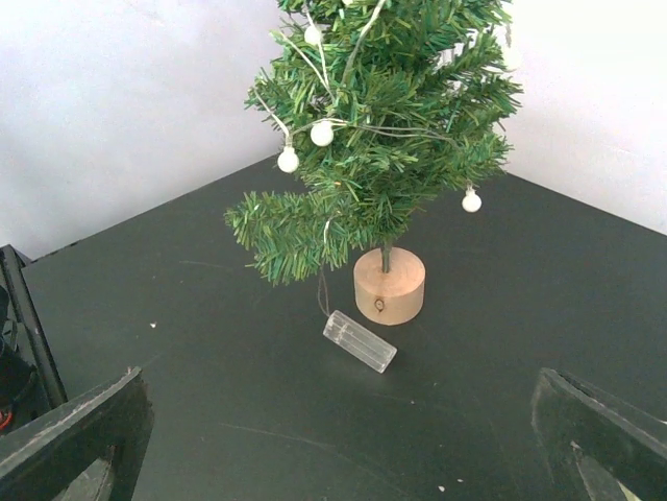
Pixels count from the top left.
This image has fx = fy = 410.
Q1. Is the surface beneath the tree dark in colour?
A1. Yes, the surface beneath the tree is dark in colour.

Q2. How far is the tabletop at [208, 313] from point [35, 29]?
A2. My estimate is 0.447 metres.

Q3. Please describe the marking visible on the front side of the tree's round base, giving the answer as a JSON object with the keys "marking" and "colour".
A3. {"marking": "small round knot", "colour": "brown"}

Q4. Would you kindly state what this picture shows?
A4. The picture shows a small artificial evergreen tree with a string of white round bulbs, standing on a dark surface against pale walls, with a clear cylindrical object beside its base and gripper fingers at the lower edges.

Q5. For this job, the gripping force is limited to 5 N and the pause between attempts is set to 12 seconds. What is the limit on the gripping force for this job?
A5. The limit is 5 N.

